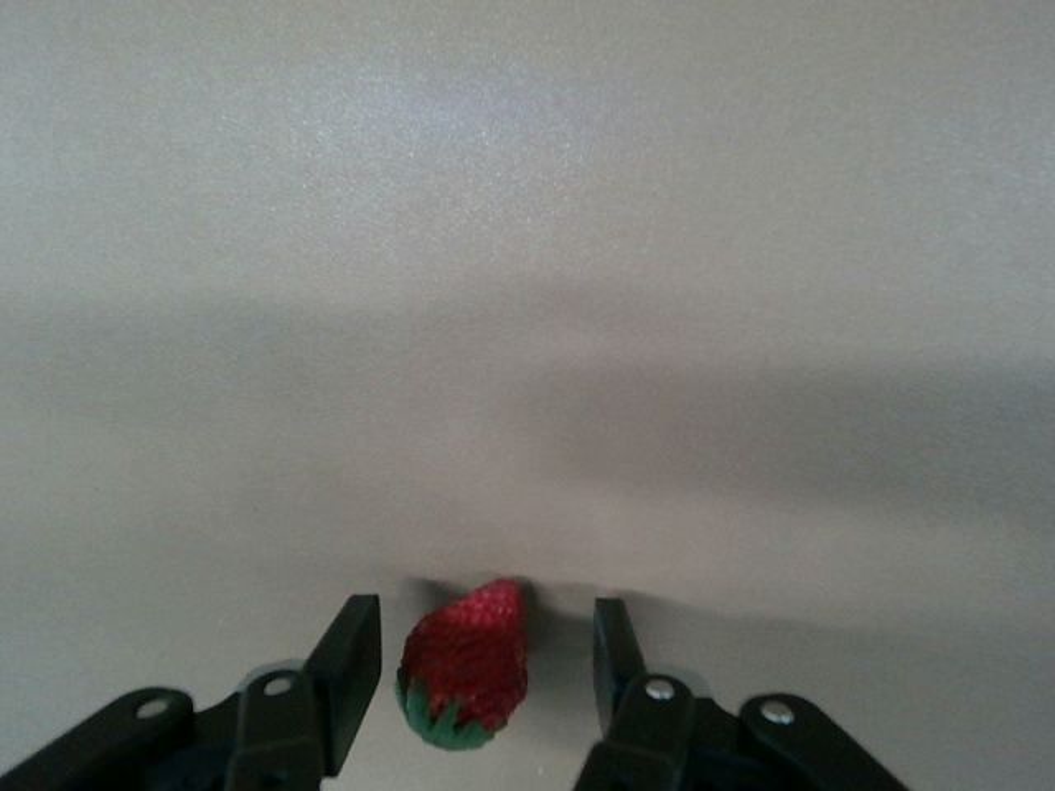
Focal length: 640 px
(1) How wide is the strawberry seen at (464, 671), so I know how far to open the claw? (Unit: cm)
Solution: 2.9 cm wide.
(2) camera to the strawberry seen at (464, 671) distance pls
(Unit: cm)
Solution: Somewhere near 14.4 cm.
